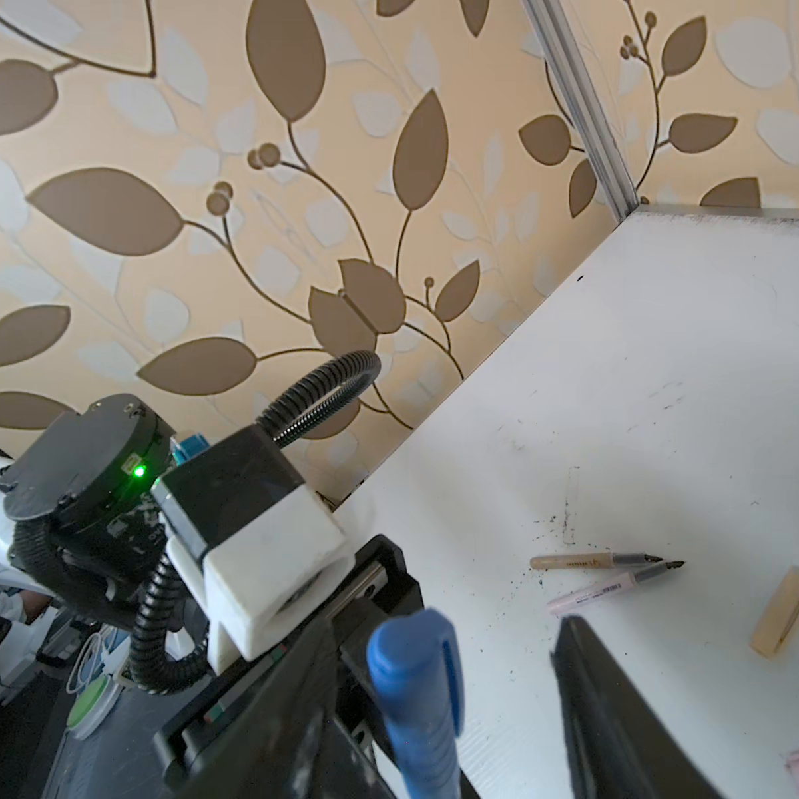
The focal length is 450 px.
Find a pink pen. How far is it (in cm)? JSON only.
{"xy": [619, 584], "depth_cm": 37.6}
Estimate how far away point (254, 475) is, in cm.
11.9
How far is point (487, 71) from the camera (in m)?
0.662
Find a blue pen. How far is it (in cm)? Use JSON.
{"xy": [415, 664], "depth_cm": 7.3}
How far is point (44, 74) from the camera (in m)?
0.493
